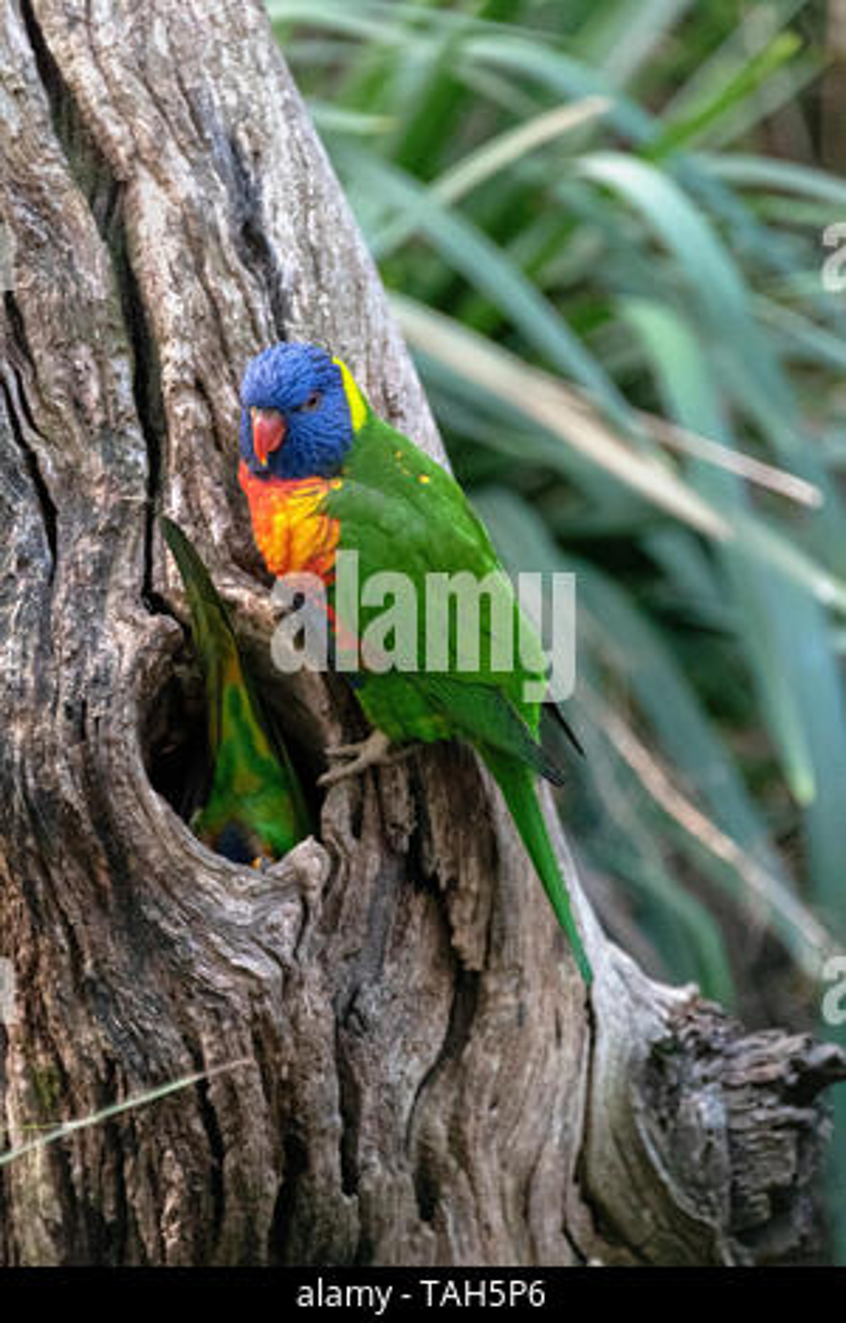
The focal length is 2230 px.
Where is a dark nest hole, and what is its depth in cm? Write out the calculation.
Pixel: (193, 746)
Edge pixels: (145, 732), (322, 765)
Size in the image = √((322 − 145)² + (765 − 732)²) = 180 px
Real size ≈ 7.0 cm
Distance = focal length × real size ÷ size in the image = 2230 × 7.0 ÷ 180 = 86.7 cm
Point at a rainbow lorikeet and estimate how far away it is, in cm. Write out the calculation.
Pixel: (415, 537)
Edge pixels: (269, 351), (585, 977)
Size in the image = √((585 − 269)² + (977 − 351)²) = 701 px
Real size ≈ 26.1 cm
Distance = focal length × real size ÷ size in the image = 2230 × 26.1 ÷ 701 = 83.0 cm
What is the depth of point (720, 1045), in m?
0.897
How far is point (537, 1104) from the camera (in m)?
0.880
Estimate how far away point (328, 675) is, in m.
0.853
